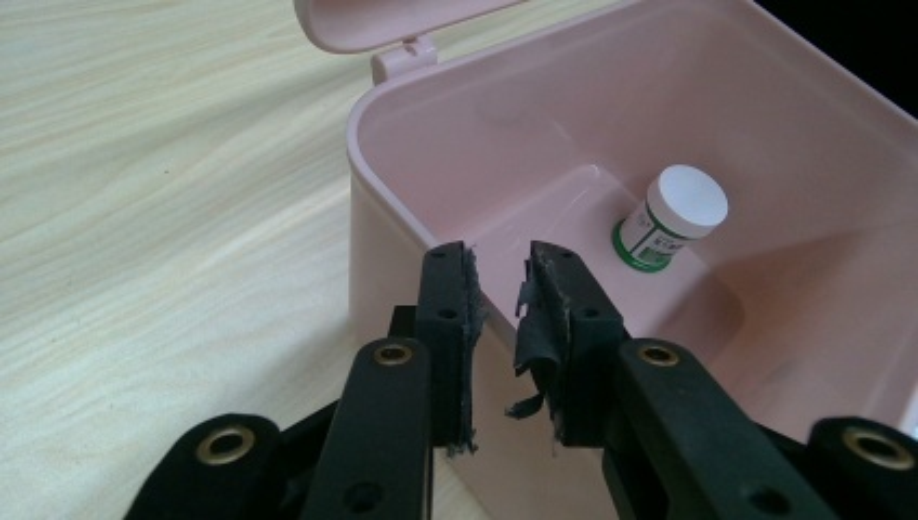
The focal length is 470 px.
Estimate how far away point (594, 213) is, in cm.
30.2
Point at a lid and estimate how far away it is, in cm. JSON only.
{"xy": [349, 27], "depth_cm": 13.1}
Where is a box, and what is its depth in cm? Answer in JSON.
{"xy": [514, 139], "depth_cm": 22.3}
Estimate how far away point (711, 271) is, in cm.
29.5
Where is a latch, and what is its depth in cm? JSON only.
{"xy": [412, 57], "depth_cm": 13.5}
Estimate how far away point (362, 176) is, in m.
0.10
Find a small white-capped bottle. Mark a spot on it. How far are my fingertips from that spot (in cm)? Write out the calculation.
Where the fingertips would meet: pixel (498, 291), depth ≈ 11.4 cm
Small white-capped bottle: pixel (680, 211), depth ≈ 24.1 cm
Ahead = object depth - fingertip depth = 24.1 - 11.4 = 12.7 cm
Right of the fingertips ≈ 10.4 cm
Down from the fingertips ≈ -3.3 cm
Straight-line distance = sqrt(ahead^2 + right^2 + down^2) = sqrt(12.7^2 + 10.4^2 + (-3.3)^2) = 16.7 cm
